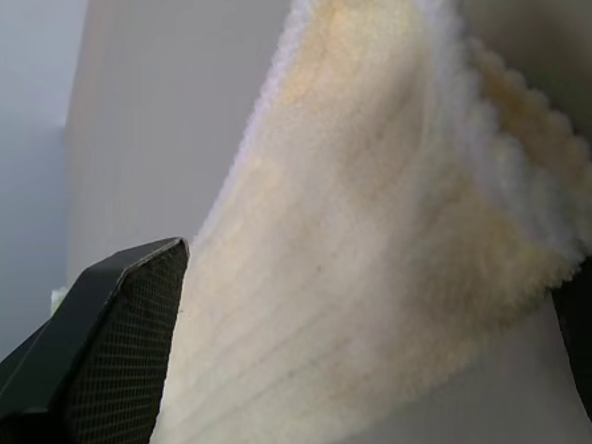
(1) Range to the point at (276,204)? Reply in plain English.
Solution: I'd estimate 5.8 inches.
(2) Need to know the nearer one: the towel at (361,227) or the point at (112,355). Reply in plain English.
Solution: The closer one is the point at (112,355).
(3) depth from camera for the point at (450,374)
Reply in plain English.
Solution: Roughly 3.7 inches from the viewpoint.
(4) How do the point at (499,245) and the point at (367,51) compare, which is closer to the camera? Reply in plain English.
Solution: The point at (499,245), by the look of it.
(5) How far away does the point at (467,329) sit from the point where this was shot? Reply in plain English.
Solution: 3.4 inches, roughly.
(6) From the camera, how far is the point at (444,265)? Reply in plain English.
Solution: Roughly 3.3 inches.
